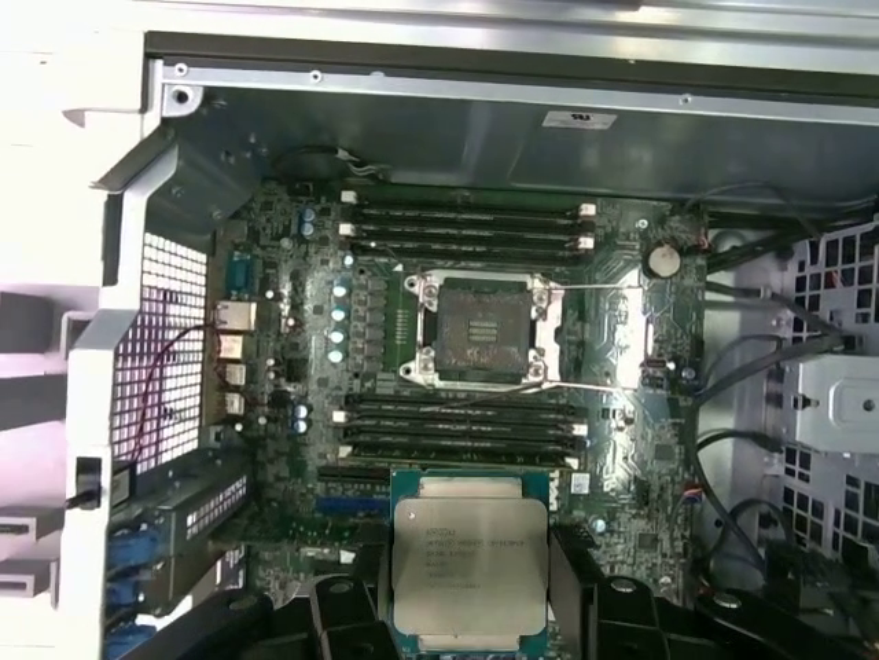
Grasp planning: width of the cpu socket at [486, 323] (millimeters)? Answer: 86 millimeters.
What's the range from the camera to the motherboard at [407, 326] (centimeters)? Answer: 35.1 centimeters.
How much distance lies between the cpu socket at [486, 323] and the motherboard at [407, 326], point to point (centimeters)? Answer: 5.1 centimeters.
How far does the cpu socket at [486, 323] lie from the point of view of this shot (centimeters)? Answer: 34.9 centimeters.
